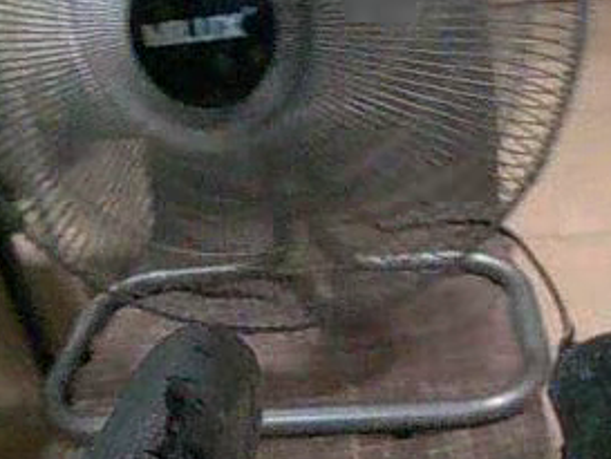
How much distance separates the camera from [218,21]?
0.504 metres

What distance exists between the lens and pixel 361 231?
63.9 centimetres

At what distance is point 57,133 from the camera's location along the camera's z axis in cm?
55.8

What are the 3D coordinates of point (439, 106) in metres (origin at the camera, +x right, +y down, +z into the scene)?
(0.080, -0.072, 0.541)

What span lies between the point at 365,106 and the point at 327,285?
0.672 feet

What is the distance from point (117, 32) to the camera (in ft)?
1.714

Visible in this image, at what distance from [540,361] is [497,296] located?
0.288ft

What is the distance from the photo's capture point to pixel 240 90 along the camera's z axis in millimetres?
524

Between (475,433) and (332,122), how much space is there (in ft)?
0.792

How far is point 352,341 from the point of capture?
0.710 metres

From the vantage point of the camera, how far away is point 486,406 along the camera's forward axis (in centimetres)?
62.7

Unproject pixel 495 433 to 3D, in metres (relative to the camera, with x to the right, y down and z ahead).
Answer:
(0.133, 0.142, 0.620)

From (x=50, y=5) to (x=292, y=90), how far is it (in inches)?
5.62

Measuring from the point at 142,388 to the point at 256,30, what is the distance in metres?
0.445

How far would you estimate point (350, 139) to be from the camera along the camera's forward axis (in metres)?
0.557

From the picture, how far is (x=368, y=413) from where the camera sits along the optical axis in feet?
2.094

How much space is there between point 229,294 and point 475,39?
326 mm

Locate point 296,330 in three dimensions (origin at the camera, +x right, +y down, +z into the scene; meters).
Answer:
(-0.007, 0.081, 0.722)
